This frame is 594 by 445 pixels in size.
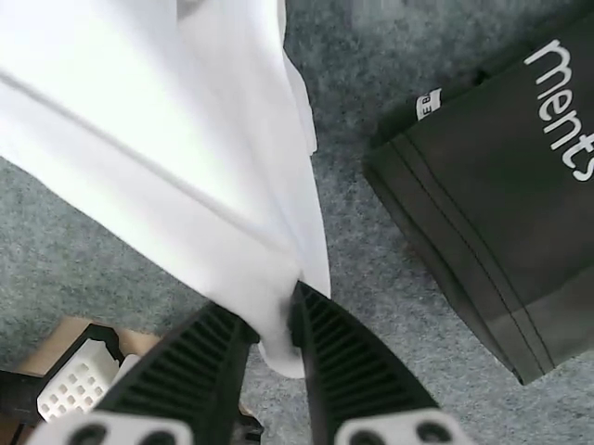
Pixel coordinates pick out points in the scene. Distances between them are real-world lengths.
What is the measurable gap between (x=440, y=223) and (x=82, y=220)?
0.560 feet

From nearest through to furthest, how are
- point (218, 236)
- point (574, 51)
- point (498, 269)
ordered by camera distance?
point (218, 236)
point (574, 51)
point (498, 269)

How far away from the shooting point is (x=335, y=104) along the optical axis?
0.181 meters

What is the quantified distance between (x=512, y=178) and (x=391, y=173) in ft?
0.171

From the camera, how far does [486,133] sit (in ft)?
0.545

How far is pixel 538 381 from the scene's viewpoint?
0.808ft

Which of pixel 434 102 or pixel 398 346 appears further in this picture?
pixel 398 346

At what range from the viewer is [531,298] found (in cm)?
18.5

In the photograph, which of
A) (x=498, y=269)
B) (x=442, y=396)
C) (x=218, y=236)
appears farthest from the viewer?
(x=442, y=396)

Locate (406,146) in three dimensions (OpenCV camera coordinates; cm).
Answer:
(4.0, -3.0, 16.5)

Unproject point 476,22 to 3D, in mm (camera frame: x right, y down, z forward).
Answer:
(68, -79, 167)

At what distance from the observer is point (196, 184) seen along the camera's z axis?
0.418 feet

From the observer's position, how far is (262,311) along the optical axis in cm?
12.2

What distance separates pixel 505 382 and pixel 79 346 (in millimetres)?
248

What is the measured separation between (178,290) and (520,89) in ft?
0.603

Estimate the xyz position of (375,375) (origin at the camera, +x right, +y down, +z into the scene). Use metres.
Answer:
(0.015, 0.033, 0.090)

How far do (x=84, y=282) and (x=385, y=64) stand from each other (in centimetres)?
18.7

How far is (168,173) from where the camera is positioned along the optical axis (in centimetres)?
12.7

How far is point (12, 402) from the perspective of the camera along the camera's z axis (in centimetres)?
26.2

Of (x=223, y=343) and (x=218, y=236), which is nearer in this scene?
(x=223, y=343)

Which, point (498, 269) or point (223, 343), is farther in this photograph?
point (498, 269)

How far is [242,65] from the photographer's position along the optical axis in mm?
137

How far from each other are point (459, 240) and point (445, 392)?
0.120m
